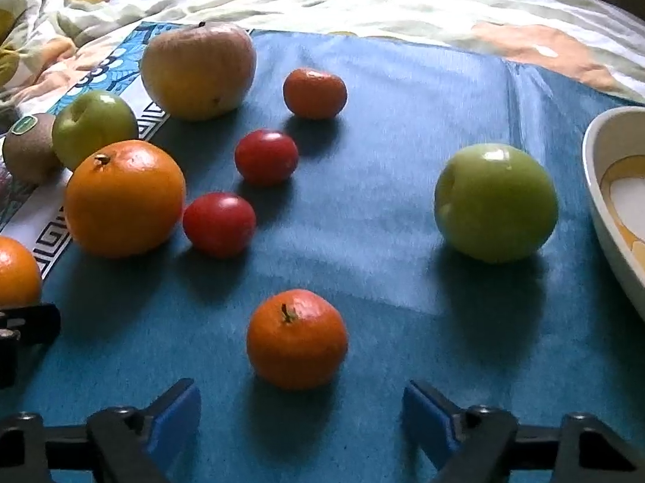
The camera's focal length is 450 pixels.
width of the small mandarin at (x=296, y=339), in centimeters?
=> 3.6 centimeters.
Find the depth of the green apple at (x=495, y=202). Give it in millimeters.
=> 161 millimeters.
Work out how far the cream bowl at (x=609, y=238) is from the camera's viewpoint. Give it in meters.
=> 0.156 meters.
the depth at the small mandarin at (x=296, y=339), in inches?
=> 5.8 inches.
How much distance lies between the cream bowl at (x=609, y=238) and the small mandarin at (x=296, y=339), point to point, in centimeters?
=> 13.9 centimeters.
